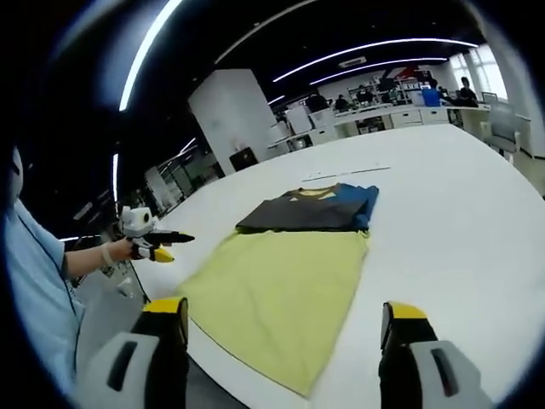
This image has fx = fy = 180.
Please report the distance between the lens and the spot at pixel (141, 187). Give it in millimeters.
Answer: roughly 4322 mm
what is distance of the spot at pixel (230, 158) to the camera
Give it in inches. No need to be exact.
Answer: roughly 107 in
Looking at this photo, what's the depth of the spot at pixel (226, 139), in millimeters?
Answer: roughly 2721 mm
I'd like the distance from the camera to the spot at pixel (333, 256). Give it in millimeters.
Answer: roughly 251 mm
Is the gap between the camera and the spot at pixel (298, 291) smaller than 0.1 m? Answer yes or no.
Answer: no
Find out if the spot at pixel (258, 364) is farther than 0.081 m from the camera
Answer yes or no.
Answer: yes
